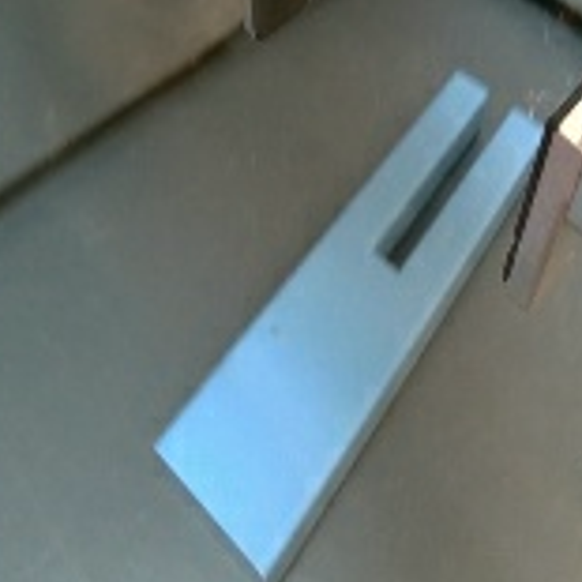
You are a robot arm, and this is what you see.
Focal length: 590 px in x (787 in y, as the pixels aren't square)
Question: camera to pixel (140, 28) distance pls
Use centimeters. A rough figure will do. Just the number.
Answer: 23

Question: Report the depth value at pixel (69, 373). Use centimeters. A rough figure will do. Just the number.
Answer: 19

Question: Estimate depth: pixel (35, 118). Use centimeters. A rough figure will do. Just the number.
Answer: 21

Question: Given pixel (456, 144) and pixel (294, 550), return the one closer to the camera.
Answer: pixel (294, 550)

Question: What's the depth of pixel (328, 336) in this frame, in centimeters? A rough figure will do. Just the number.
Answer: 17

Question: what depth is pixel (516, 576) at
Use centimeters. A rough figure will do. Just the number.
Answer: 15

